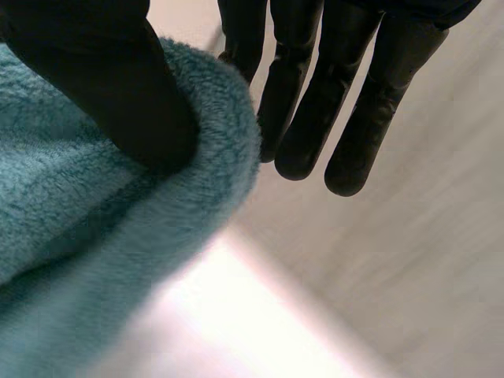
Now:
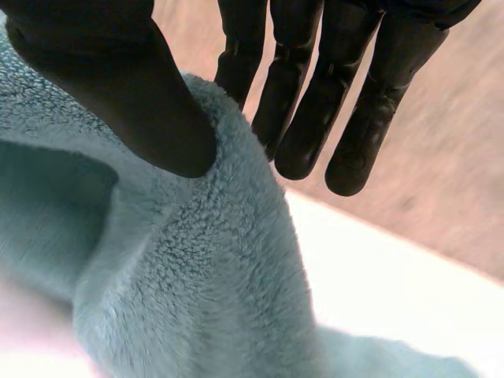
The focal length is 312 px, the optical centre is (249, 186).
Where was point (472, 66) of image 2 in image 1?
out of view
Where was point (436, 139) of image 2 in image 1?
[479, 277]
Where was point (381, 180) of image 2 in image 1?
[406, 299]
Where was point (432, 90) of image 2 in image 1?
[486, 224]
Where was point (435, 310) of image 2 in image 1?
out of view
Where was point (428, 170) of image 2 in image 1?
[461, 307]
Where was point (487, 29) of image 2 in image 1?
out of view
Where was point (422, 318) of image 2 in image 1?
out of view
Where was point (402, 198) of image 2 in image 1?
[425, 327]
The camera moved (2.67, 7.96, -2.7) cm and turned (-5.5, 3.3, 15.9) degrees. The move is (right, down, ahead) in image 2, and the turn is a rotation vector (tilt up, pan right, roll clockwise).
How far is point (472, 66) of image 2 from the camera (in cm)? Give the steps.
Match in image 1: out of view, so can't triangulate
Depth ~ 51.4 cm
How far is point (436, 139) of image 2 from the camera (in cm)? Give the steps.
Match in image 1: (479, 277)
Lens distortion: small
With the camera's turn undone = (479, 277) rotated by (5.5, -3.3, -15.9) degrees = (461, 183)
Parallax in y = 183 - 139 = 44 px
Pixels from centre = 183 - 186 = -3 px
Depth = (focal length * move down - pixels from centre * move ahead) / parallax = (312 * 7.96 - (-3) * (-2.7)) / 44 = (2483.52 - 8.1) / 44 = 2475.42 / 44 = 56.3 cm
